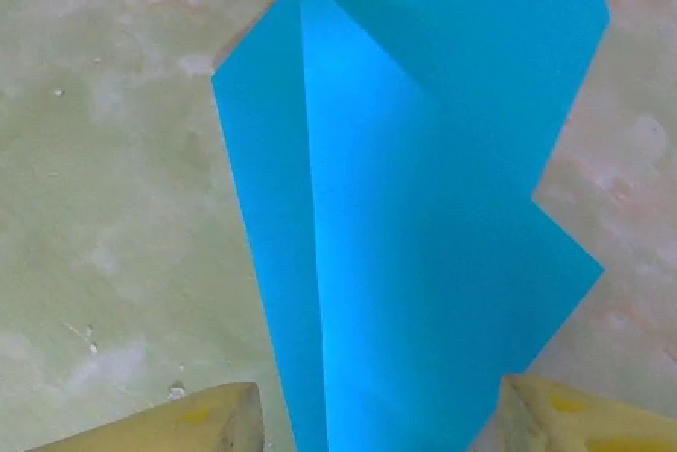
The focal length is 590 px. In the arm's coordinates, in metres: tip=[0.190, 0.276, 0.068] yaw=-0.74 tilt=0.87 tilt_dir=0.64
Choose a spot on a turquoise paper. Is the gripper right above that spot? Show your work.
Turquoise paper: at (411, 221)
Spot straight below the gripper: (348, 415)
Gap right in the picture: about 0.012 m
Gap up in the picture: about 0.038 m
Picture right, in the arm's axes = (cos(yaw), sin(yaw)) = (cos(-0.74), sin(-0.74)) = (0.738, -0.674)
Picture up, in the arm's axes = (-sin(yaw), cos(yaw)) = (0.674, 0.738)
Move = gap right * picture right + gap up * picture up = 0.012 * (0.738, -0.674) + 0.038 * (0.674, 0.738) = (0.034, 0.020) m
Target = tip + move = (0.190, 0.276) + (0.034, 0.020) = (0.224, 0.296) m
Length of the move = sqrt(0.034^2 + 0.020^2) = 0.039 m
Lined up (within 0.02 m)? 0.039 >= 0.02, so no
